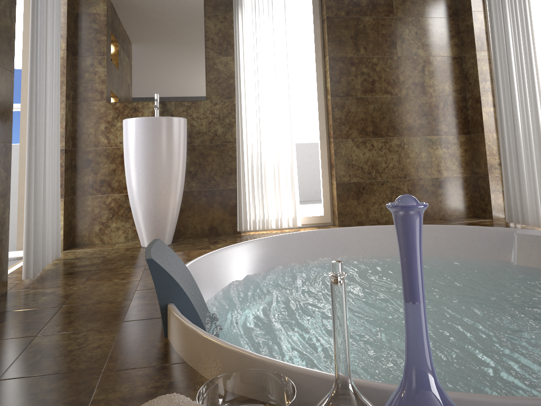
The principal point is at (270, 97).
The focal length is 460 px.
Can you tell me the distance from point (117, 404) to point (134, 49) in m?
3.02

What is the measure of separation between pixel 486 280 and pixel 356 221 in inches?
79.2

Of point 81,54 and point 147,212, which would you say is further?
point 81,54

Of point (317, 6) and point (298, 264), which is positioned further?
point (317, 6)

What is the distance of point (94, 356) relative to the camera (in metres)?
1.42

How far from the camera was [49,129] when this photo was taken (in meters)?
2.76

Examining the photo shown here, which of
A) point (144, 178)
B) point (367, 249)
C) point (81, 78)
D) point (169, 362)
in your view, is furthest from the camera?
point (81, 78)

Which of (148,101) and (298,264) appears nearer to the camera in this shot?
(298,264)

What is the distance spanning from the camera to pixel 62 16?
133 inches

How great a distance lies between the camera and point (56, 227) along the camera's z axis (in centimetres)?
284

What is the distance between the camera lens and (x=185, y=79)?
368 centimetres

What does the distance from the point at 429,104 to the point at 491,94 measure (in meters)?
0.51

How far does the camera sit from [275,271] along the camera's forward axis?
203cm

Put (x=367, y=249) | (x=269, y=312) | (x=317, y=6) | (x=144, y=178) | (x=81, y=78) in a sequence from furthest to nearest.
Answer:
(x=317, y=6) → (x=81, y=78) → (x=144, y=178) → (x=367, y=249) → (x=269, y=312)

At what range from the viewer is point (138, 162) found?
314cm

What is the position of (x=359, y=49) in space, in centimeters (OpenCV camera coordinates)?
(78, -42, 398)

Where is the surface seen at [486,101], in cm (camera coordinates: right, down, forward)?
(185, 3, 391)

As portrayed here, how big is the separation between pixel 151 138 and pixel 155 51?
84cm

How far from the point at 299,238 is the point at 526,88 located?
7.13ft

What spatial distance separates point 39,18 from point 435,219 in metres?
3.37

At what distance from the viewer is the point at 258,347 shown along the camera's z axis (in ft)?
4.04

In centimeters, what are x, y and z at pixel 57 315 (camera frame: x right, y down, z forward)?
(-85, 87, 182)

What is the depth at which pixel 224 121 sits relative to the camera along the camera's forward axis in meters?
3.70
